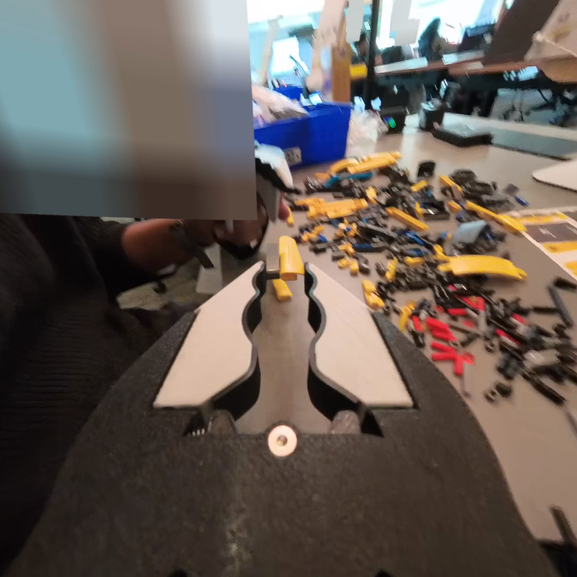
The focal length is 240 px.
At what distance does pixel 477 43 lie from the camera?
2.363 m

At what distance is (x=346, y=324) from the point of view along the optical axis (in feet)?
0.294

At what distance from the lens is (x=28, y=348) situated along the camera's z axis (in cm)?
18.8

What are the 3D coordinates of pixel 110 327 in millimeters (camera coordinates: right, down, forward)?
(-202, 44, 276)

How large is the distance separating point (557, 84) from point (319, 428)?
2.286 meters

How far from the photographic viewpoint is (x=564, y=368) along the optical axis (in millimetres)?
159

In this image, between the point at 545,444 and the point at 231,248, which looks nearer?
the point at 545,444

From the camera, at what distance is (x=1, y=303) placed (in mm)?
172

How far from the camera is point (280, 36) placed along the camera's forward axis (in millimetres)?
4980

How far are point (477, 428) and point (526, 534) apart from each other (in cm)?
1.9

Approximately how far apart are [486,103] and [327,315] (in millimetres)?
2822

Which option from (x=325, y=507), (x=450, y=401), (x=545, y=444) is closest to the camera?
(x=325, y=507)

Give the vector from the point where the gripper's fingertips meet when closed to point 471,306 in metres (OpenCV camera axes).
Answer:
(0.157, 0.030, 0.056)

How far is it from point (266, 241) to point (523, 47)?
17.74 inches

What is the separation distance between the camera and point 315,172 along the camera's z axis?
21.50 inches

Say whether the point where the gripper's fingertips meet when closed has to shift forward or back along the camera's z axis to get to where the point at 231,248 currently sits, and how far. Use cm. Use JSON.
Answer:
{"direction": "forward", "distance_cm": 16.5}

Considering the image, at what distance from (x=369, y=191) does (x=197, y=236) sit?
0.920ft

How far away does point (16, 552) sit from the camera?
166mm

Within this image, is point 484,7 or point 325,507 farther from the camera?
point 484,7

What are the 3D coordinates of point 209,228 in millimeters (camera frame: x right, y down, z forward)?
(-103, -78, 317)

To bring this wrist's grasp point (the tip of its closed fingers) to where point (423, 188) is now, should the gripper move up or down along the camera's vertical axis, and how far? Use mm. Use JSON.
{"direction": "up", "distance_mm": 146}

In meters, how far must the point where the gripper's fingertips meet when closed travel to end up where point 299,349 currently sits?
0.087

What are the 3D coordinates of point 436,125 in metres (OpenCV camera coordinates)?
(0.399, -0.441, 0.654)

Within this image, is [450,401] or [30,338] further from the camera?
[30,338]

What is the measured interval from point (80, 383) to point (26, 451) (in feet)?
0.171

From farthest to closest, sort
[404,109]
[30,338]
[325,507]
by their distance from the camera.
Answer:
1. [404,109]
2. [30,338]
3. [325,507]

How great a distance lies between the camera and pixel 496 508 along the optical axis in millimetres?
46
